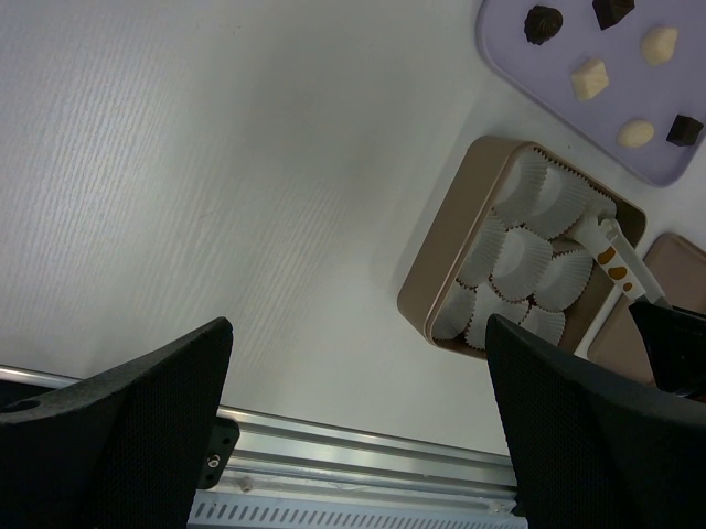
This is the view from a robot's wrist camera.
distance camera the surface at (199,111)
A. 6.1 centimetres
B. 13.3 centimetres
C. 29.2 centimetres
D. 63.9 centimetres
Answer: C
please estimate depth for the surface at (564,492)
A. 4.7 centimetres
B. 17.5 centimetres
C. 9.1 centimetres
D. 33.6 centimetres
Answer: C
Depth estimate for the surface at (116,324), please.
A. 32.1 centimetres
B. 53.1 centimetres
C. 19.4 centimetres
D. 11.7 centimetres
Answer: A
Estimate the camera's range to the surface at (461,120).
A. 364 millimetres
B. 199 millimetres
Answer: A
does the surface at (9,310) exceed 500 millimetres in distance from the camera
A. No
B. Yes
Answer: A
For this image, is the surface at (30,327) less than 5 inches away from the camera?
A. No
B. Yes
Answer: A
